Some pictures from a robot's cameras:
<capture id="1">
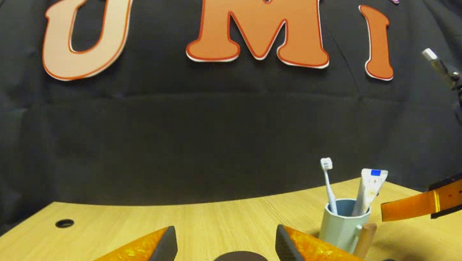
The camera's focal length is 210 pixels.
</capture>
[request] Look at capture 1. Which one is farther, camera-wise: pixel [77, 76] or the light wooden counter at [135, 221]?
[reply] the light wooden counter at [135, 221]
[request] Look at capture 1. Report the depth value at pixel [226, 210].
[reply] 0.520 metres
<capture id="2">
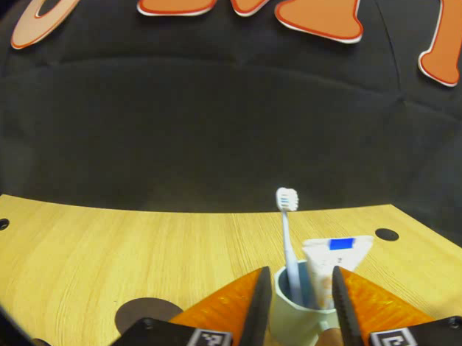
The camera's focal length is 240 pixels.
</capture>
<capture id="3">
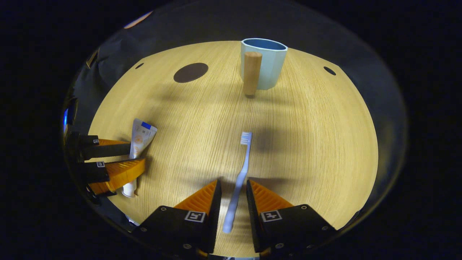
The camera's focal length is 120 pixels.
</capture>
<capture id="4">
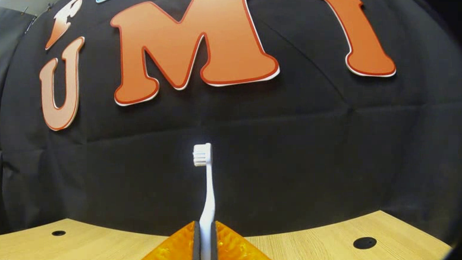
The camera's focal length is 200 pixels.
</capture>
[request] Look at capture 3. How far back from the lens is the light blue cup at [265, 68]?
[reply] 0.156 metres
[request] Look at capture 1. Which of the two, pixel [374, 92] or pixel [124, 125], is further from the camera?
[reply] pixel [374, 92]
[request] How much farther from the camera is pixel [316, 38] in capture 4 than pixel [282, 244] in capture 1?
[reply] 0.235 metres
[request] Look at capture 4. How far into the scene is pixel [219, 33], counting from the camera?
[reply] 0.361 metres
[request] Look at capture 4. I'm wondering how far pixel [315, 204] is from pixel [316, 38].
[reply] 0.423 metres
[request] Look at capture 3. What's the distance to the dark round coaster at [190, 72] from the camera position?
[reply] 0.256 metres
